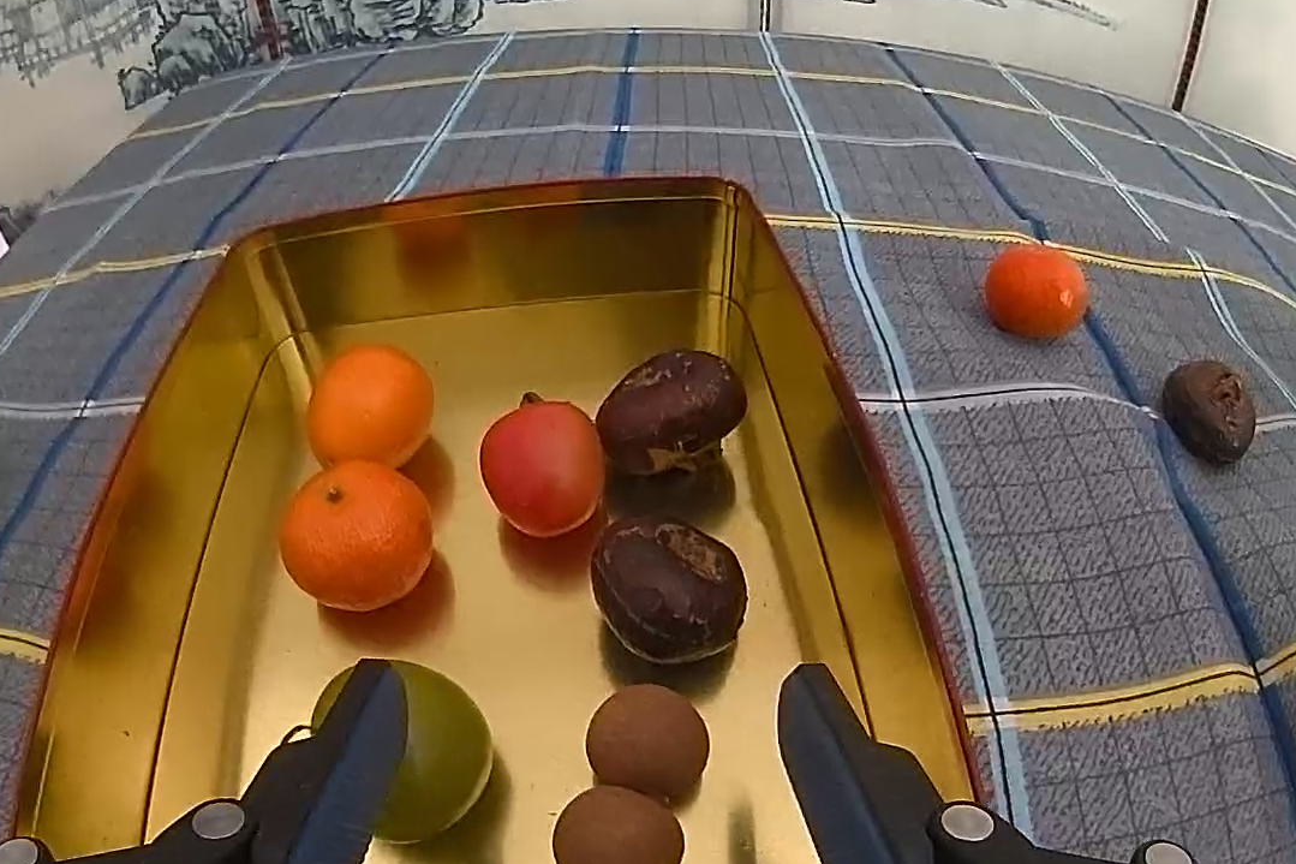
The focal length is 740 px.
[request] Would the green tomato at pixel (442, 776) be in the half of this photo touching the neighbouring image if the neighbour went on the right? Format: JSON
[reply] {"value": "no"}
[request] If this photo were rotated 180 degrees, which would then sit nearer the bottom edge, the green tomato at pixel (442, 776) or the red fruit at pixel (542, 466)? Format: JSON
[reply] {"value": "the red fruit"}
[request] Would someone who claims the gold tin tray at pixel (189, 651) lies left of the image centre be mistaken? Format: JSON
[reply] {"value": "no"}
[request] If only the right half of the picture were blacked out, would the green tomato at pixel (442, 776) be mostly blacked out too? Format: JSON
[reply] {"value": "no"}
[request] To move the gold tin tray at pixel (189, 651) toward the middle of the image, do I slide it right or left? Format: JSON
[reply] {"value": "right"}
